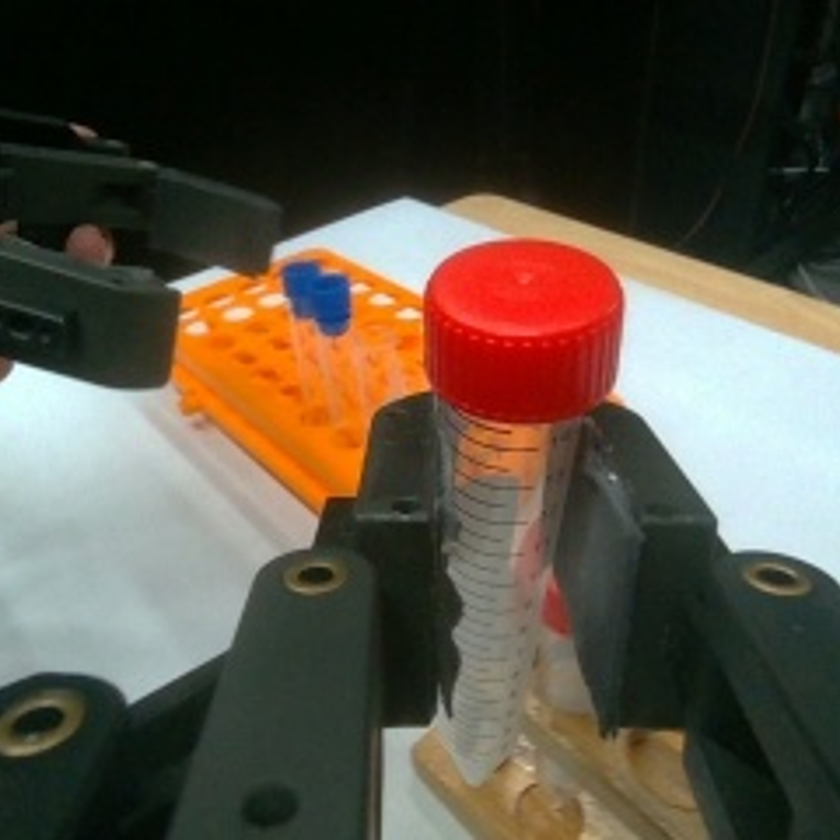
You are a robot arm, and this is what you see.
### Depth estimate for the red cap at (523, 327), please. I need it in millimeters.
Around 64 mm.

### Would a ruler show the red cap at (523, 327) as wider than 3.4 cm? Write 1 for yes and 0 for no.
0

